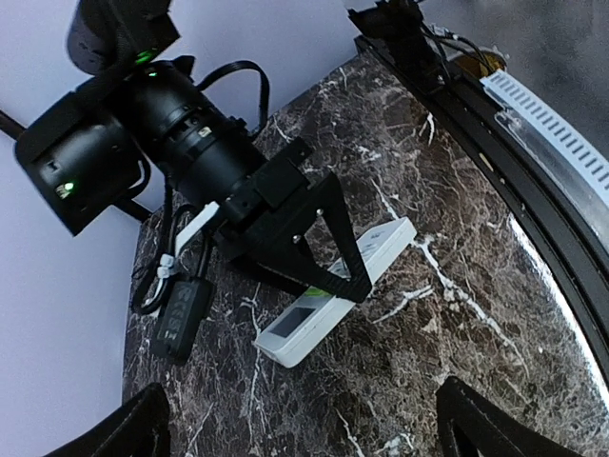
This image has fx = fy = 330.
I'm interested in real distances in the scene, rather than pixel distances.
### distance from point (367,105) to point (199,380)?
approximately 490mm

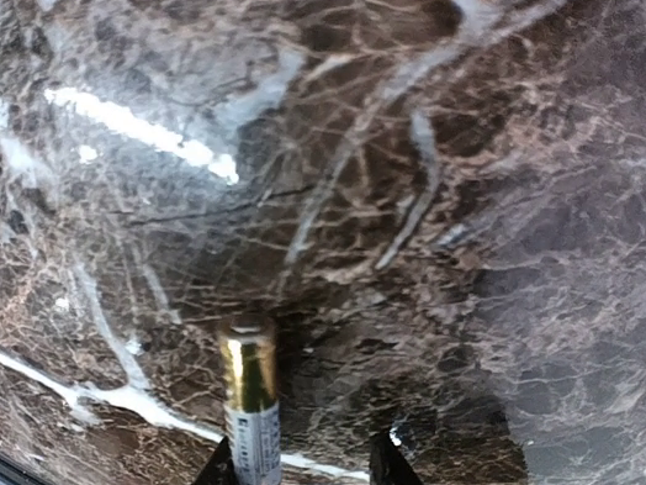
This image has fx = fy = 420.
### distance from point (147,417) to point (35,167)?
approximately 70mm

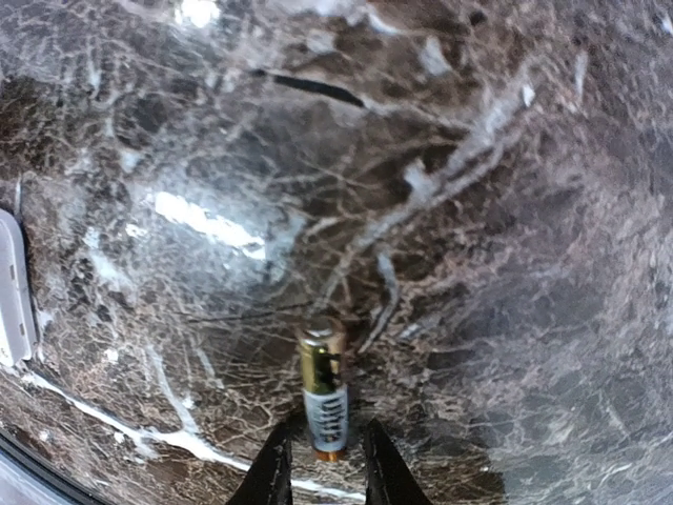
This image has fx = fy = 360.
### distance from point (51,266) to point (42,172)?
approximately 28mm

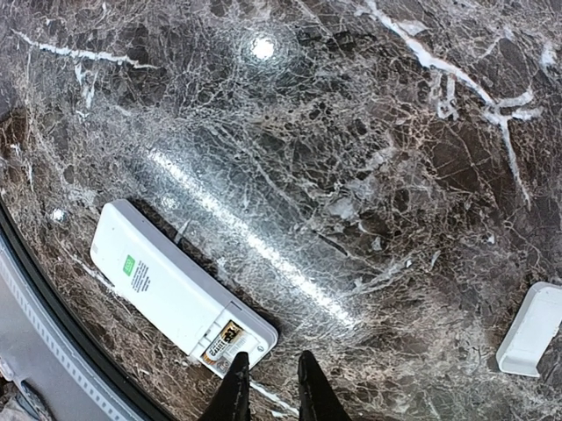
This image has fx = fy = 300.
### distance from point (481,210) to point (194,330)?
approximately 170mm

